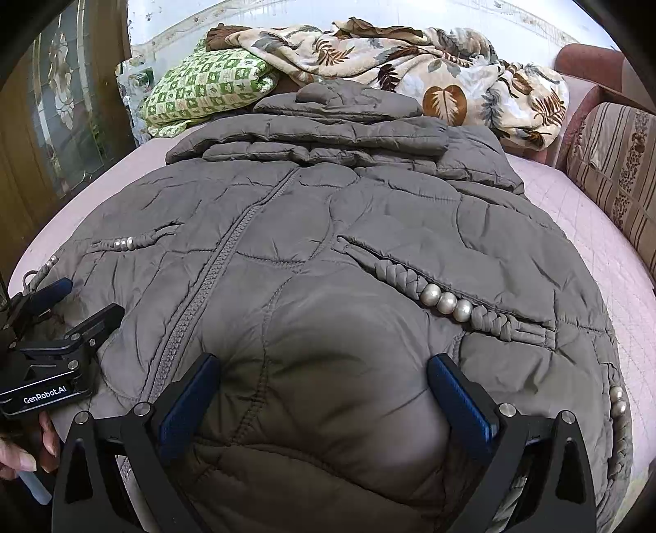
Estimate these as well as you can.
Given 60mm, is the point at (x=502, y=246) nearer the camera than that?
No
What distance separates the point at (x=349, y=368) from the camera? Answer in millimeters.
About 92mm
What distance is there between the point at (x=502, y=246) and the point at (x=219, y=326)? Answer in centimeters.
About 17.4cm
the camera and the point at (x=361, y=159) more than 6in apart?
Yes
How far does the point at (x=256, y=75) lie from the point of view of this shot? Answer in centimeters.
About 45.1cm
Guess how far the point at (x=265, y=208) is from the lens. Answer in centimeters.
About 17.0cm
